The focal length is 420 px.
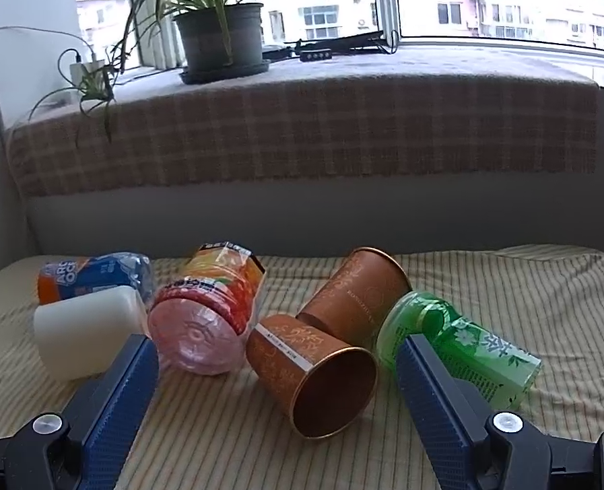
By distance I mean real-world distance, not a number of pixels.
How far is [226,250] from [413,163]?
11.40 inches

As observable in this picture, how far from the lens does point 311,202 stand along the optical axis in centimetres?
57.1

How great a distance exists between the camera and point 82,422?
2.84 inches

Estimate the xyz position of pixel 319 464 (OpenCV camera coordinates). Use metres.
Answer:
(0.014, 0.150, 0.256)

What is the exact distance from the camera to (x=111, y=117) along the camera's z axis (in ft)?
1.789

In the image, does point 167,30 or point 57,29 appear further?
point 167,30

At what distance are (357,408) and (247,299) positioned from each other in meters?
0.125

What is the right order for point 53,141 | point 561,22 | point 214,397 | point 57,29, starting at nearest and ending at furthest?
point 214,397, point 53,141, point 57,29, point 561,22

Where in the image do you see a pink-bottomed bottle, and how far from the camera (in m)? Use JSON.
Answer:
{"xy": [212, 318], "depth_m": 0.305}

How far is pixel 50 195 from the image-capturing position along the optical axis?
62.2 cm

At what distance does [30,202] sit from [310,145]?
20.29 inches

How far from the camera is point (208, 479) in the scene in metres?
0.248

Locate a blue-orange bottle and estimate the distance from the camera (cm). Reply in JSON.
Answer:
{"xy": [93, 273], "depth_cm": 38.9}

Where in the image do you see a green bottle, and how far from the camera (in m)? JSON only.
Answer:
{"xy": [464, 346], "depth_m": 0.262}

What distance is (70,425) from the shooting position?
0.232 feet

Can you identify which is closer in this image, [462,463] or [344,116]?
[462,463]

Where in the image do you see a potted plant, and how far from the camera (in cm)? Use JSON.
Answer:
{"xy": [217, 32], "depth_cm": 56.7}

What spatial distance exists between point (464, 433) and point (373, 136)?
1.580ft

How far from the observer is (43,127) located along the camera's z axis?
562 millimetres

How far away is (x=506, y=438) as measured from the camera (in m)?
0.068

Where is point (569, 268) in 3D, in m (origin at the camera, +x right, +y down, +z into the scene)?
(0.298, 0.029, 0.393)
